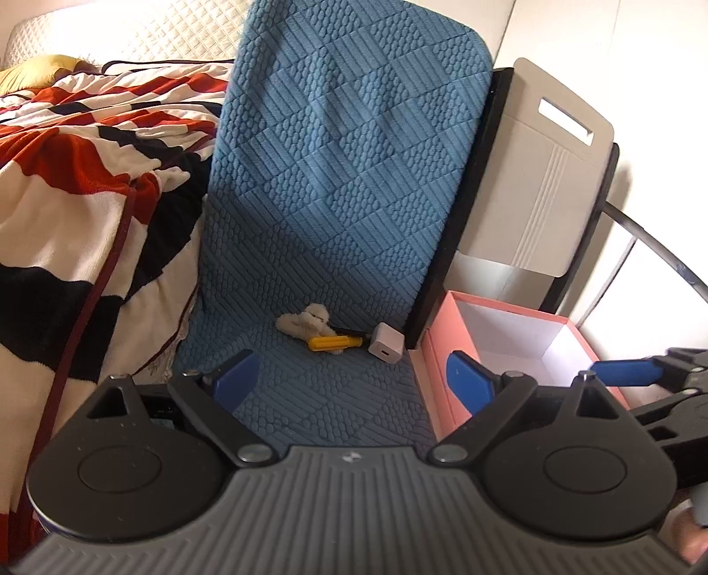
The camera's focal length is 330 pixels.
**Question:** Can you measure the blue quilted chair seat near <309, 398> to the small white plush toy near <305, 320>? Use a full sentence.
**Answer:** The actual distance between the blue quilted chair seat near <309, 398> and the small white plush toy near <305, 320> is close to 117mm.

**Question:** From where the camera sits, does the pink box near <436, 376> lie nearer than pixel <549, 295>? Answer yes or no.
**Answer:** yes

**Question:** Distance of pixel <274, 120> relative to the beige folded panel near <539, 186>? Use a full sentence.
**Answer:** The vector from the beige folded panel near <539, 186> to pixel <274, 120> has a length of 442mm.

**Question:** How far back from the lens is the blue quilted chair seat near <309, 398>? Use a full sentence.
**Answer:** Measured from the camera, the blue quilted chair seat near <309, 398> is 429mm away.

